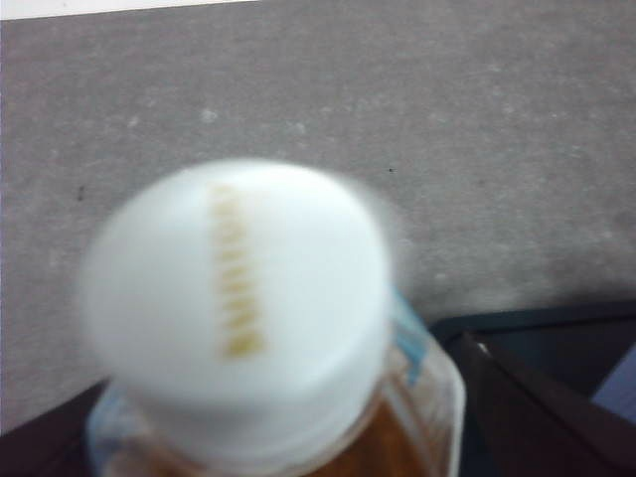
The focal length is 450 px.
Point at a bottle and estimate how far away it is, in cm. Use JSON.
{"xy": [248, 323], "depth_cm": 6.5}
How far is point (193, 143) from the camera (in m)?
0.390
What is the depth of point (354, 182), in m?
0.357
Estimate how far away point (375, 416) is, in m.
0.076
